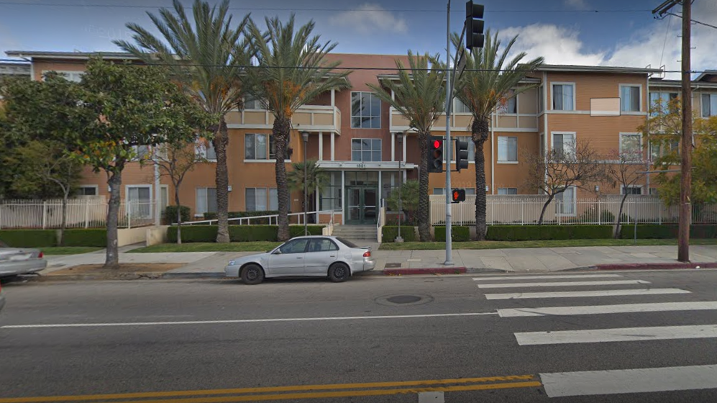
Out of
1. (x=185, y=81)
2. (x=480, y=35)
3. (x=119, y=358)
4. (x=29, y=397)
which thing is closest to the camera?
(x=29, y=397)

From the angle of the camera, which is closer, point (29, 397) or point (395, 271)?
point (29, 397)

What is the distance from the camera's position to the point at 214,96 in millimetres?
18797

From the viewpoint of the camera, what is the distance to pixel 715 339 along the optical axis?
19.0 feet

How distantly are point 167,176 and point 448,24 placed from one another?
61.5 ft

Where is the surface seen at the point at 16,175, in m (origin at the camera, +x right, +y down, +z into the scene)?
(-16.14, -1.21, 19.31)

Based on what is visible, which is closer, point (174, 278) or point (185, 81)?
point (174, 278)

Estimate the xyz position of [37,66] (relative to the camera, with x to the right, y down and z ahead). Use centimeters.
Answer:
(-1836, -772, 2339)

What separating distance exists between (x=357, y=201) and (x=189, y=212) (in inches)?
392

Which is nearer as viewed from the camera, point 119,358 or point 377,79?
point 119,358

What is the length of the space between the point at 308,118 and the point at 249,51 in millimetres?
6500

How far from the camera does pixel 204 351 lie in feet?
19.1

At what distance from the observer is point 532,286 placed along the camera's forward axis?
9789mm

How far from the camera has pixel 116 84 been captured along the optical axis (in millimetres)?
12680

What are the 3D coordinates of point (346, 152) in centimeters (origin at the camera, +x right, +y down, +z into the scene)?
(-75, -321, 2661)

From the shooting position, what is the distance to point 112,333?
680 centimetres

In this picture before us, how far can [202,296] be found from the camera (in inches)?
395

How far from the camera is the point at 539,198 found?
2183cm

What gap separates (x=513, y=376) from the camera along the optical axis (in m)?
4.71

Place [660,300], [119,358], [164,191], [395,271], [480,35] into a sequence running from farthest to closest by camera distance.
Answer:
[164,191] → [395,271] → [480,35] → [660,300] → [119,358]

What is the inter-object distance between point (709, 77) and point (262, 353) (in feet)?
115

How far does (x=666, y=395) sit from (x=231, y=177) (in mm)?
23433

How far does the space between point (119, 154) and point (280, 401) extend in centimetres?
1166
